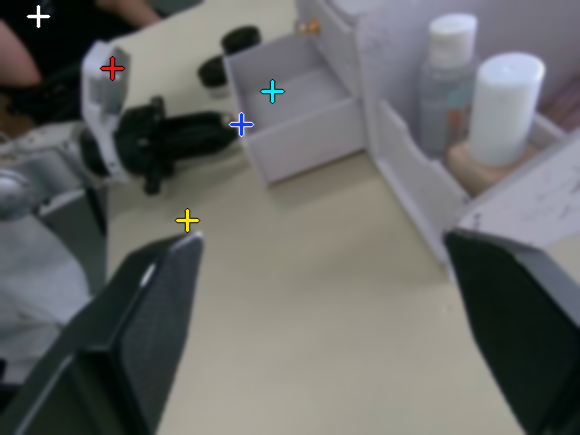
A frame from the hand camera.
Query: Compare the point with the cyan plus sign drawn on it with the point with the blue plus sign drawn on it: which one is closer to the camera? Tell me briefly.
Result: Closer: the point with the blue plus sign drawn on it
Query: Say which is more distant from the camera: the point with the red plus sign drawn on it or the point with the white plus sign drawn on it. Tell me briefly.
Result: The point with the white plus sign drawn on it.
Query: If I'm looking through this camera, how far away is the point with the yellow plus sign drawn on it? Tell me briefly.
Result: Roughly 11.7 inches.
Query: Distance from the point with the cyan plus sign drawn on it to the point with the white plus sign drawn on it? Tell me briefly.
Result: Estimated: 40.4 inches.
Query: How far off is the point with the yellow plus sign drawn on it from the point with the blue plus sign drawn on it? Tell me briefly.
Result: Somewhere around 3.6 inches.
